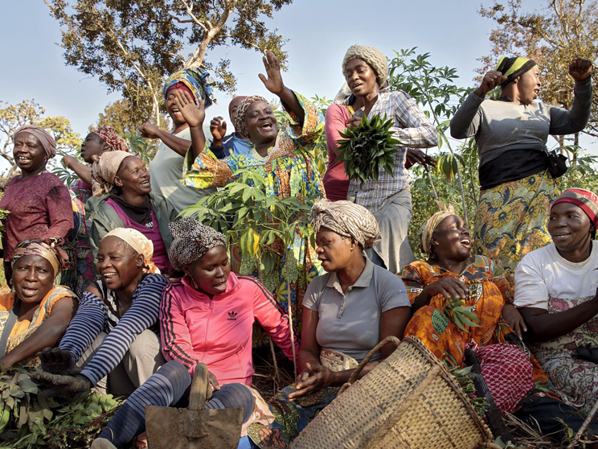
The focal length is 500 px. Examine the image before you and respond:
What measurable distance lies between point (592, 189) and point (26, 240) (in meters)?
6.75

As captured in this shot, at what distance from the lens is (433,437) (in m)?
1.95

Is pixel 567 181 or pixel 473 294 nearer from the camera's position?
pixel 473 294

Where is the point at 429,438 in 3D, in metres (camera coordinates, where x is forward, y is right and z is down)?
(1.95, 0.50, 0.82)

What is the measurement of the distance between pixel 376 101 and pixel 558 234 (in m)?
1.43

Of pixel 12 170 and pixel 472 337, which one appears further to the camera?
pixel 12 170

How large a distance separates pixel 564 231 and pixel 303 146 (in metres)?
1.84

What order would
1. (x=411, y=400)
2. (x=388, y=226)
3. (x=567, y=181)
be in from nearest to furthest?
(x=411, y=400)
(x=388, y=226)
(x=567, y=181)

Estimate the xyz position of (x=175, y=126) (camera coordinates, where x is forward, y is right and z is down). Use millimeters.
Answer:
(4623, -1146, -905)

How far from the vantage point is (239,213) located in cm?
286

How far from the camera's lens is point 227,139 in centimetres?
418

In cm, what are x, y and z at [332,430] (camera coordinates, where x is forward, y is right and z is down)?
(203, 13, 83)

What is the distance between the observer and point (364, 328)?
271 centimetres

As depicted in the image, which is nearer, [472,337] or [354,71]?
[472,337]

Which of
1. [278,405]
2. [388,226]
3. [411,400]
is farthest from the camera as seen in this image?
[388,226]

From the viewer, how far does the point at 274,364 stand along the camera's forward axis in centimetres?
331

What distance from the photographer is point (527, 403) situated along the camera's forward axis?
8.62 ft

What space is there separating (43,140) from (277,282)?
2241mm

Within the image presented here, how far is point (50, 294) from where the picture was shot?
121 inches

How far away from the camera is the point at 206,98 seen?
15.7 feet

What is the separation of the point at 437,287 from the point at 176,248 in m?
1.50

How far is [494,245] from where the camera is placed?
3667mm

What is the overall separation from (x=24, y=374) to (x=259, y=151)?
7.22 feet
